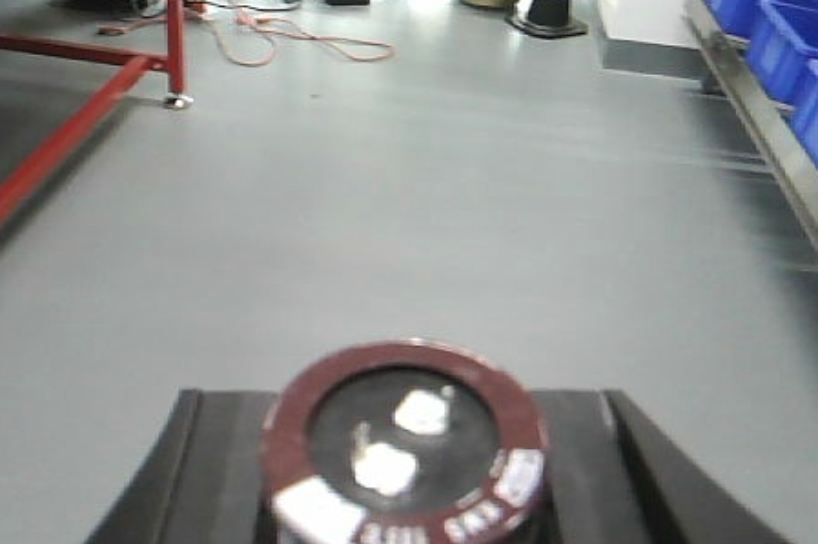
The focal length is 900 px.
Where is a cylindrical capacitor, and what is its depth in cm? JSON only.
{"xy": [407, 448], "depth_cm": 9.5}
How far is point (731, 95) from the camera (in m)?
2.314
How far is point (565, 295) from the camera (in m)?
1.987
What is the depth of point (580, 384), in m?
1.706
